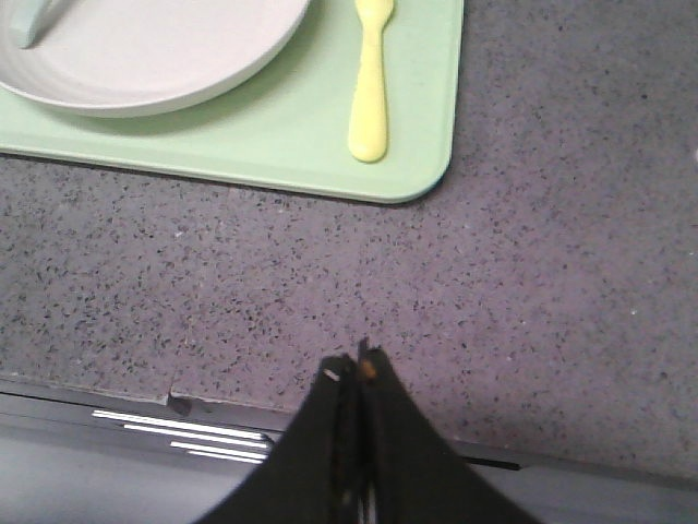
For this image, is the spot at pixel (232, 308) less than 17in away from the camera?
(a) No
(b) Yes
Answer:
b
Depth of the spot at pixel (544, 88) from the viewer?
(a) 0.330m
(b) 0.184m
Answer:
a
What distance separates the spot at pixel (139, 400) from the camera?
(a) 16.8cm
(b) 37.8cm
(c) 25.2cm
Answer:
c
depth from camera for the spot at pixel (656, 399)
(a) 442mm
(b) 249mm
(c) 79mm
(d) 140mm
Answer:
b
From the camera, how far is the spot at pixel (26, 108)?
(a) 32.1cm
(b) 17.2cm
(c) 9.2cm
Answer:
a
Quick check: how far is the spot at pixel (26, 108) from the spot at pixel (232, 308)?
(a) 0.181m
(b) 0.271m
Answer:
a
